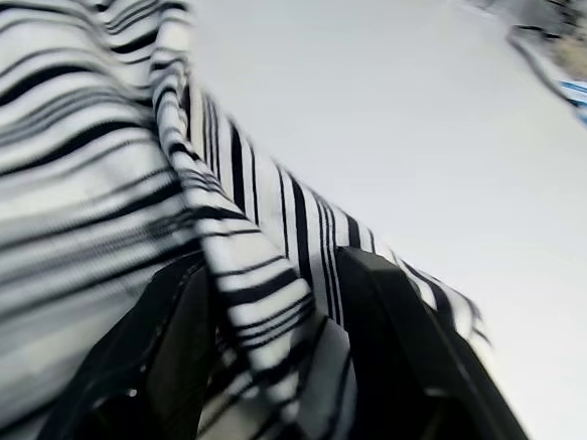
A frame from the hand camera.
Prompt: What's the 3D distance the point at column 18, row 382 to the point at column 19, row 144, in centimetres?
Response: 7.3 cm

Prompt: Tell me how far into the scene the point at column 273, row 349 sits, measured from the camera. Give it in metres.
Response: 0.084 m

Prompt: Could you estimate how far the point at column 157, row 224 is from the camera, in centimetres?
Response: 9.7 cm

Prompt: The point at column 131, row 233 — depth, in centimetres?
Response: 9.4 cm

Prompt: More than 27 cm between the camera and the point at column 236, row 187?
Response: no

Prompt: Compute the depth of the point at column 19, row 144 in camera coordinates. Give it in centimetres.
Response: 9.7 cm

